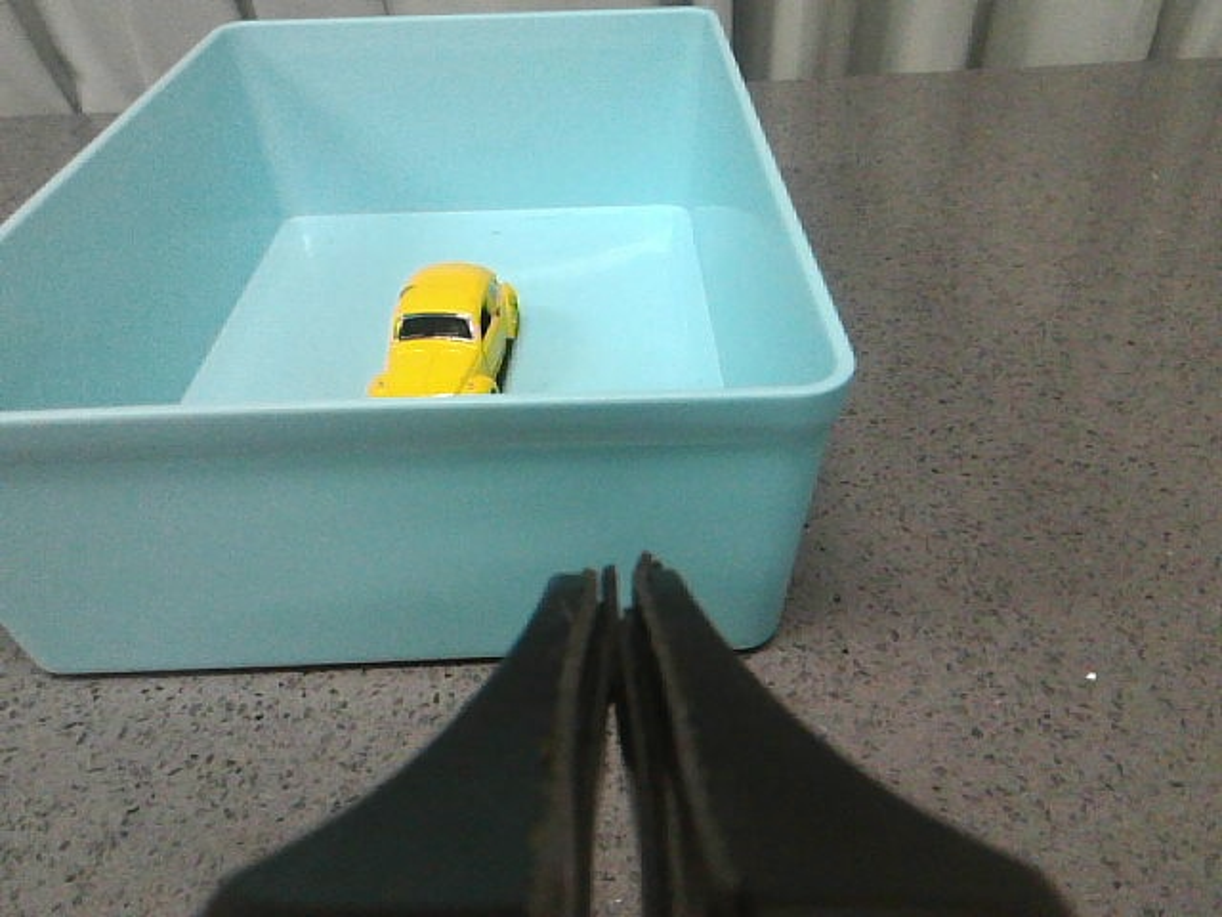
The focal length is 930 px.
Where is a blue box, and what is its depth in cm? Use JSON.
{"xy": [214, 507], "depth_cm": 22.8}
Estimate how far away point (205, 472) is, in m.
0.221
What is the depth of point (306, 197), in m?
0.507
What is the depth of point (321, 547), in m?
0.240
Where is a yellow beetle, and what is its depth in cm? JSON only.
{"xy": [455, 316], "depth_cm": 35.7}
